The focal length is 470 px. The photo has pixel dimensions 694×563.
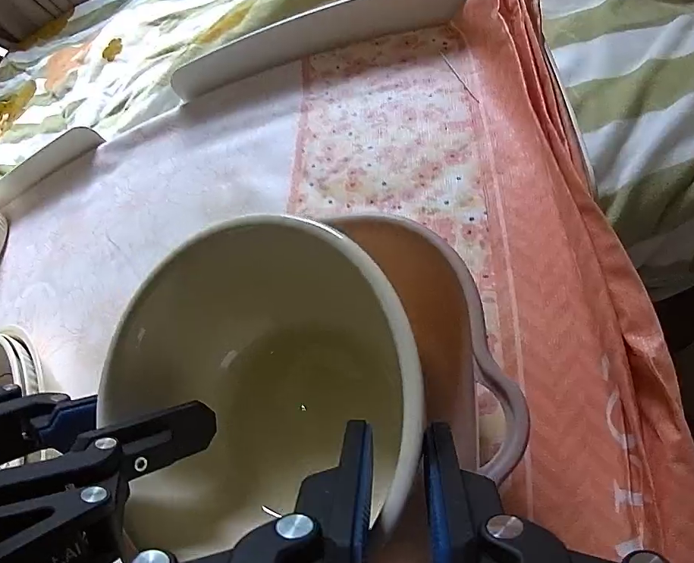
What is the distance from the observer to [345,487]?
3.34 inches

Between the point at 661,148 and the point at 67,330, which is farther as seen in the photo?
the point at 661,148

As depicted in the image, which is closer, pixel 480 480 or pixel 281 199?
pixel 480 480

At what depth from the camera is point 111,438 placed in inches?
4.62

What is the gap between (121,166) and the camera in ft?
1.181

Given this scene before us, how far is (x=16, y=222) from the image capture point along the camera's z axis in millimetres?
429

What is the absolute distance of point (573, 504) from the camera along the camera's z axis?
0.146 meters

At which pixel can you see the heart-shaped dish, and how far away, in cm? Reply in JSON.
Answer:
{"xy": [436, 293], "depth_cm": 14.3}

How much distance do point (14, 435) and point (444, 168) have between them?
0.740 ft

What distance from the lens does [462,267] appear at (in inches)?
5.40

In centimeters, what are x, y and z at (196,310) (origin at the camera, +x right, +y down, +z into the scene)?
(-5.3, 0.9, 15.8)

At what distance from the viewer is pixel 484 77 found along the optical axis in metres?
0.247

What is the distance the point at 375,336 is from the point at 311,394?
3.6 centimetres

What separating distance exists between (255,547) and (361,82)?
28.0cm

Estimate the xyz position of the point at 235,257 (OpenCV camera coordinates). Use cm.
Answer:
(-3.6, -0.8, 14.7)

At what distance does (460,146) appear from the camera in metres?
0.234

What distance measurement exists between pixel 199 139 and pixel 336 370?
9.60 inches

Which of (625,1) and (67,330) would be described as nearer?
(67,330)
